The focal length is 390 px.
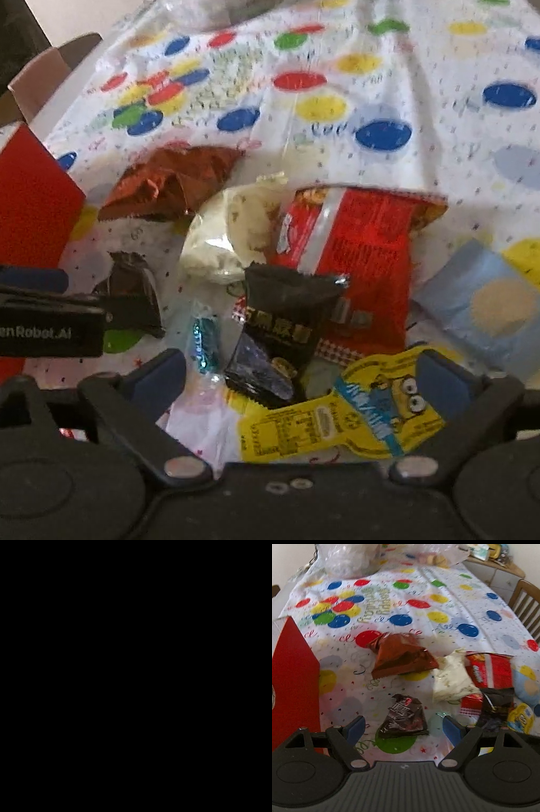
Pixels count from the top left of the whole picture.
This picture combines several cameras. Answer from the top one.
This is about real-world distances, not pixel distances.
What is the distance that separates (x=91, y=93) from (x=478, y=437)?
64.0cm

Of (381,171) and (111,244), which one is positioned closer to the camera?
(381,171)

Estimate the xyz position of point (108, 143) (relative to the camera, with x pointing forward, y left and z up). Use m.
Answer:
(0.413, 0.188, 0.144)

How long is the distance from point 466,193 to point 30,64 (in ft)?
3.087

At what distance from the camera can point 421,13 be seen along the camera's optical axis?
388 mm

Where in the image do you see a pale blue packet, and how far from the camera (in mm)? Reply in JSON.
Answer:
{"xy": [496, 309], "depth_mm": 177}

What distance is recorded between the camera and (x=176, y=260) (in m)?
0.283

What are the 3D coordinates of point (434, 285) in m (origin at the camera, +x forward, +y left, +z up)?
(0.210, -0.092, -0.009)

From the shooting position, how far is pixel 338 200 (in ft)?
0.730

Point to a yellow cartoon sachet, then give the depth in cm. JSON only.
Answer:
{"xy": [342, 422], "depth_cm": 18.1}

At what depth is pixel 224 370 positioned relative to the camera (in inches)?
8.76

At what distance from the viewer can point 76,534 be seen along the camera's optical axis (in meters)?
0.040

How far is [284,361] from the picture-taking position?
187 millimetres

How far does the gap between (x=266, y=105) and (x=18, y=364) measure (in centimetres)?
32.1

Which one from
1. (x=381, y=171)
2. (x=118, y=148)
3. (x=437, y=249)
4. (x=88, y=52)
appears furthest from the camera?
(x=88, y=52)

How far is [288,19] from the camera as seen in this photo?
0.455 meters

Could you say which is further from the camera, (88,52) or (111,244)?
(88,52)

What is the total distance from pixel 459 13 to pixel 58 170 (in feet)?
1.599

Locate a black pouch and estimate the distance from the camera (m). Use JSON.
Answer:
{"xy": [282, 325], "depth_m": 0.185}

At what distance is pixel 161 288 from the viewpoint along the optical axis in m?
0.273

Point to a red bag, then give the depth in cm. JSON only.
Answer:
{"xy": [358, 246], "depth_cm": 20.9}
